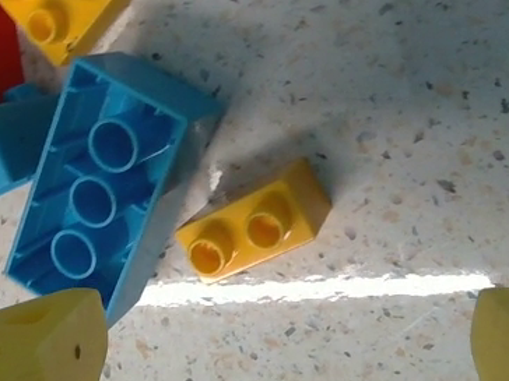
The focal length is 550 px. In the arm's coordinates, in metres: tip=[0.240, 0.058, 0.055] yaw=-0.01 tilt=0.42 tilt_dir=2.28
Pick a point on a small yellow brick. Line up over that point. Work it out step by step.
Small yellow brick: pixel (253, 223)
Going straight down, the gripper lands at: (338, 221)
Gap right in the image ≈ -0.015 m
Gap up in the image ≈ 0.005 m
Image right, in the arm's axes = (cos(yaw), sin(yaw)) = (cos(-0.01), sin(-0.01)) = (1.000, -0.010)
Image up, in the arm's axes = (-sin(yaw), cos(yaw)) = (0.010, 1.000)
Move = gap right * image right + gap up * image up = -0.015 * (1.000, -0.010) + 0.005 * (0.010, 1.000) = (-0.015, 0.005) m
Goal = tip + move = (0.240, 0.058) + (-0.015, 0.005) = (0.225, 0.063) m
Length of the move = sqrt((-0.015)^2 + 0.005^2) = 0.016 m
Lined up before the move (within 0.02 m)? 0.016 < 0.02, so yes
